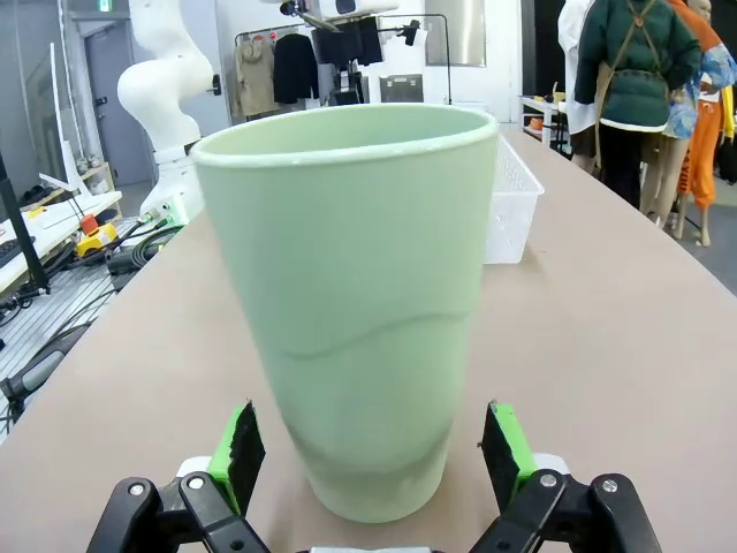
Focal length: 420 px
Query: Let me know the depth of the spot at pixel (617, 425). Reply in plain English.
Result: I'd estimate 198 mm.
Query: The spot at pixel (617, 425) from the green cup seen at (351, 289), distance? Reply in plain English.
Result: Close to 193 mm.
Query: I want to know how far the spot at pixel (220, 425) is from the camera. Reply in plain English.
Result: The depth is 224 mm.
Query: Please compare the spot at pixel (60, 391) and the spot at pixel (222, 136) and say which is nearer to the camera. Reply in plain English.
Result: The closer one is the spot at pixel (222, 136).
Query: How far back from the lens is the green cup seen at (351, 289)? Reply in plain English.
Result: 92 mm.
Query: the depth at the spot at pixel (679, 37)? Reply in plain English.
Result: The depth is 1194 mm.
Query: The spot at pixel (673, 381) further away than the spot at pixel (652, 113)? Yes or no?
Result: No.
